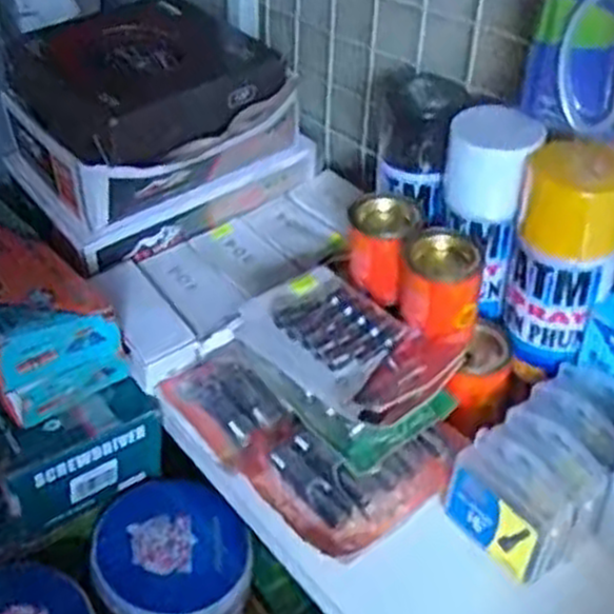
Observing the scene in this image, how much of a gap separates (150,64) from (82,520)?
37.7 centimetres

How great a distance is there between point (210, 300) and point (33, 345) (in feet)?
0.56

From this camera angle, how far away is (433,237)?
0.61 meters

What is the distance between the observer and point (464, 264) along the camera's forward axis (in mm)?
597

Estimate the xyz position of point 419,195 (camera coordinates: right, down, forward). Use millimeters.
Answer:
(84, -86, 643)

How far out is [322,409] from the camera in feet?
1.98

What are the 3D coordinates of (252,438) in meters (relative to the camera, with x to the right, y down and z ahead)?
(-0.041, 0.093, 0.612)

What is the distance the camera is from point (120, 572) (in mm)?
609

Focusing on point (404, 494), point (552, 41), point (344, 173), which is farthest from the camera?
point (344, 173)

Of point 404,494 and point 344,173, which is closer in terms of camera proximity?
point 404,494

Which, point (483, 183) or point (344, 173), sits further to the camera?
point (344, 173)

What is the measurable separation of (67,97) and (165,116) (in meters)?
0.12

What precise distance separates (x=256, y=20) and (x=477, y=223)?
0.37 metres

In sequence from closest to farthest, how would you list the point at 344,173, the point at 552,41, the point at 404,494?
the point at 552,41, the point at 404,494, the point at 344,173

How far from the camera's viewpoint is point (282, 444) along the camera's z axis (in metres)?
0.59

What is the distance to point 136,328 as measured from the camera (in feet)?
2.14

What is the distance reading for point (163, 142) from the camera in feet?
2.17

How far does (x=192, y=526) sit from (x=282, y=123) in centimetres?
34.0

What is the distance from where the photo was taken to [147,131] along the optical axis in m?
0.65

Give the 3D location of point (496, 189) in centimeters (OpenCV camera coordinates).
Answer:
(13.0, -8.3, 59.3)

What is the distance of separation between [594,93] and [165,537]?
0.42 m

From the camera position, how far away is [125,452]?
0.63 metres
